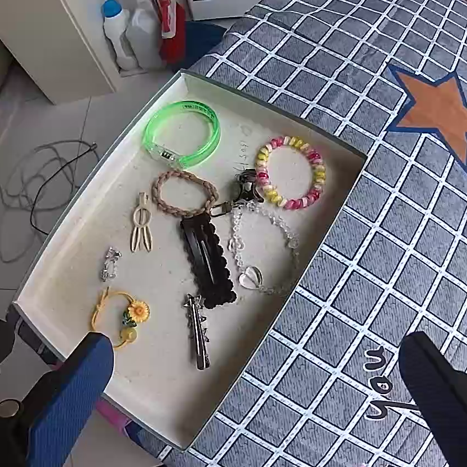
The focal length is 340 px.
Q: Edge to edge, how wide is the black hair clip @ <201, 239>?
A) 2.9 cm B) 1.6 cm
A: A
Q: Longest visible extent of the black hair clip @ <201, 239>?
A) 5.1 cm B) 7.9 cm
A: B
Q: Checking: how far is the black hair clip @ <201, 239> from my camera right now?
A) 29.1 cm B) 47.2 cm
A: A
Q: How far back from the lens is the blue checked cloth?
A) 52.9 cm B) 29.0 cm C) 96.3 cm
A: B
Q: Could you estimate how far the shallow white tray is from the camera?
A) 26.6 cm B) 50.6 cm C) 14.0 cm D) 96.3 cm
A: A
